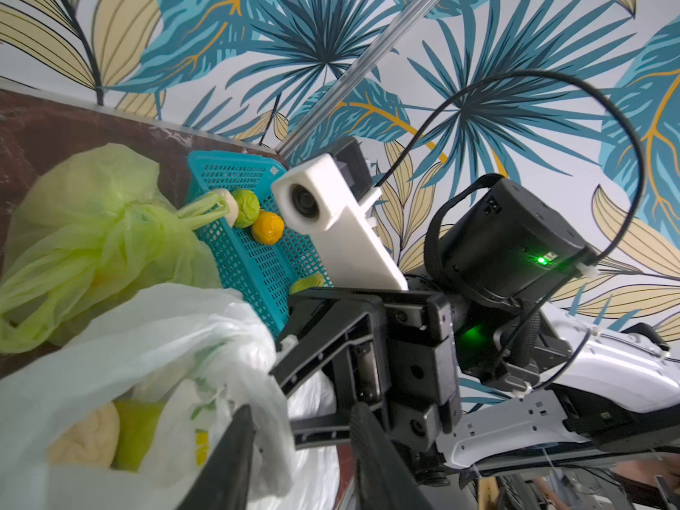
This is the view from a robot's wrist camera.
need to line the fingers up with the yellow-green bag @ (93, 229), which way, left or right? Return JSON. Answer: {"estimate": "left"}
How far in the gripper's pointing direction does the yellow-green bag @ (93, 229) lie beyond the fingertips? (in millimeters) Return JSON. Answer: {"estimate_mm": 174}
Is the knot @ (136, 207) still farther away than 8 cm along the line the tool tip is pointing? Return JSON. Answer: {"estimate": true}
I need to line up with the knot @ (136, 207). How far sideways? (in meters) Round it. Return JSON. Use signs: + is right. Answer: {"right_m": -0.16}
